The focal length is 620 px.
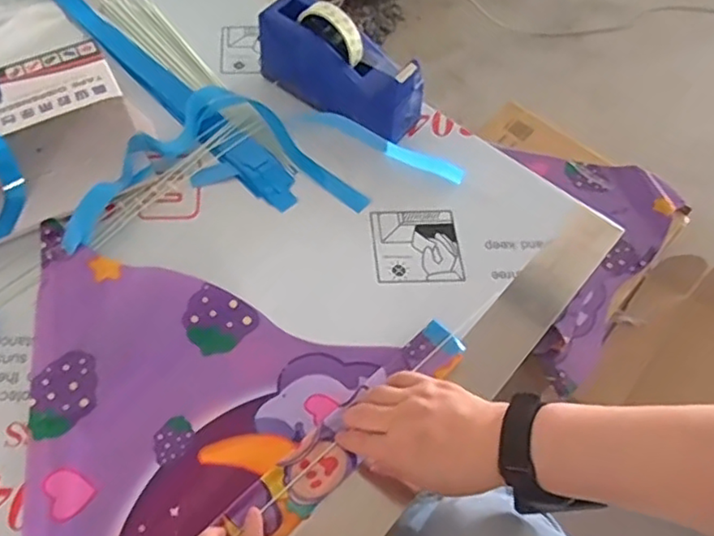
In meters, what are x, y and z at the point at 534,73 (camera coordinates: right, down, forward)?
(0.388, -0.427, 1.369)

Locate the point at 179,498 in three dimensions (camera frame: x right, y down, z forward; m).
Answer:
(-0.154, 0.199, 0.533)

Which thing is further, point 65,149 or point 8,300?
point 65,149

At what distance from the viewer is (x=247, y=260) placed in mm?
652

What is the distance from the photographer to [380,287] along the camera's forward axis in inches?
25.24

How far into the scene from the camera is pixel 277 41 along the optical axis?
703mm

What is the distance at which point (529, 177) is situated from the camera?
722 mm

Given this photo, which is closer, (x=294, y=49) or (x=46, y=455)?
(x=46, y=455)

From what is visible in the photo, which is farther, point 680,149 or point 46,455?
point 680,149

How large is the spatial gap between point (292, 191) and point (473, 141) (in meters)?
0.224

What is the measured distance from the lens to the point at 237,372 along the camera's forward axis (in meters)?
0.593

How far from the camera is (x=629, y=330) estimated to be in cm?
111.8

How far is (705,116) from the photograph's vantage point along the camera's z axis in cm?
137.1

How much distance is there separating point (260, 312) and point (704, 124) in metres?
1.175

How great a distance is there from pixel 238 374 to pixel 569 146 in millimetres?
813

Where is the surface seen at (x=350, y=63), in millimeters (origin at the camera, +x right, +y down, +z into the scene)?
(-8, -228, 689)

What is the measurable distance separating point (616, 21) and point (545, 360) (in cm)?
101.2

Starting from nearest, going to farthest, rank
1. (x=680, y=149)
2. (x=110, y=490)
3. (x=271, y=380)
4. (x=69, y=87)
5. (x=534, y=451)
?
1. (x=534, y=451)
2. (x=110, y=490)
3. (x=271, y=380)
4. (x=69, y=87)
5. (x=680, y=149)

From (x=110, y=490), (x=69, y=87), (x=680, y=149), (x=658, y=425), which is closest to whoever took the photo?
(x=658, y=425)

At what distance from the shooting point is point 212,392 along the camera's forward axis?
581 millimetres

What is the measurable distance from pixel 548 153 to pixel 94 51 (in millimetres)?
794

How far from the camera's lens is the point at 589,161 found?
1132 millimetres

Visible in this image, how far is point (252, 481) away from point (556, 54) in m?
1.206
